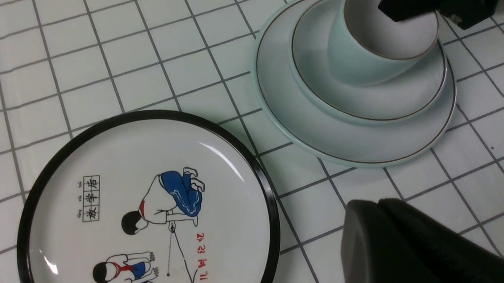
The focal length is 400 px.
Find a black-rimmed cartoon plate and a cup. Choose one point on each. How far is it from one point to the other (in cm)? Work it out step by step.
Black-rimmed cartoon plate: pixel (150, 209), depth: about 31.4 cm
Cup: pixel (361, 54), depth: about 28.8 cm
Gap across the image: about 19.5 cm
Depth gap = 31.4 - 28.8 = 2.6 cm
Total distance = sqrt(gap across the image^2 + depth gap^2) = sqrt(19.5^2 + 2.6^2) = 19.7 cm
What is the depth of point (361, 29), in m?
0.323
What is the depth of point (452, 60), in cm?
39.2
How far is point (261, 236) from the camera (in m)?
0.302
